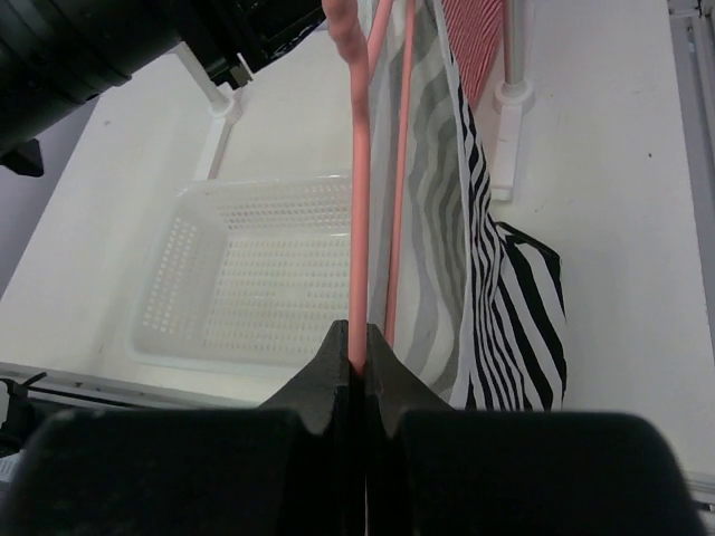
Measured from the camera, the farther of the surface at [594, 53] and the surface at [594, 236] is the surface at [594, 53].
The surface at [241, 455] has a depth from the camera of 0.032 m.
The camera sees the surface at [287, 183] at a depth of 0.580 m.
Checking the surface at [251, 353] against the surface at [44, 243], the one with less depth is the surface at [251, 353].
The actual distance between the surface at [241, 455] and the surface at [287, 183] is close to 0.571 m.
Seen from the camera, the surface at [695, 412] lies at a depth of 0.443 m.
